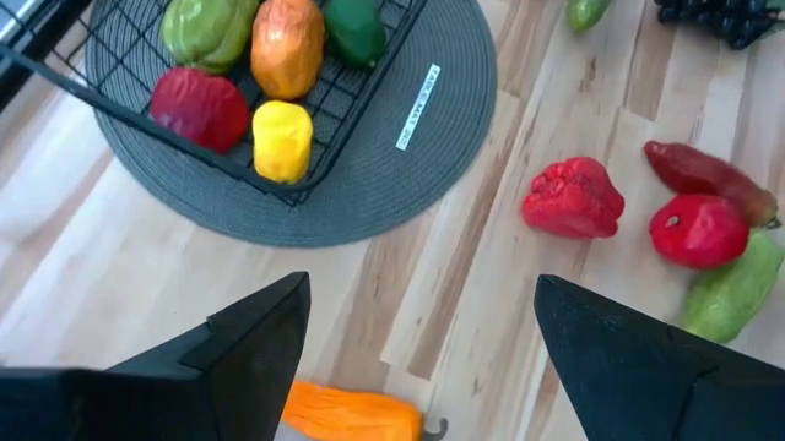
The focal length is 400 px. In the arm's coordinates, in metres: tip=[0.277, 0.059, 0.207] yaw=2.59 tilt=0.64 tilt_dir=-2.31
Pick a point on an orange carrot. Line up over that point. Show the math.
Orange carrot: pixel (350, 410)
Going straight down, the gripper lands at: (373, 323)
Gap right in the picture ~ -0.017 m
Gap up in the picture ~ -0.060 m
Picture right, in the arm's axes = (cos(yaw), sin(yaw)) = (cos(2.59), sin(2.59)) = (-0.852, 0.524)
Picture up, in the arm's axes = (-sin(yaw), cos(yaw)) = (-0.524, -0.852)
Move = gap right * picture right + gap up * picture up = -0.017 * (-0.852, 0.524) + (-0.060) * (-0.524, -0.852) = (0.046, 0.042) m
Goal = tip + move = (0.277, 0.059) + (0.046, 0.042) = (0.323, 0.101) m
Length of the move = sqrt(0.046**2 + 0.042**2) = 0.062 m
Lined up before moving (within 0.02 m)? 0.062 >= 0.02, so no
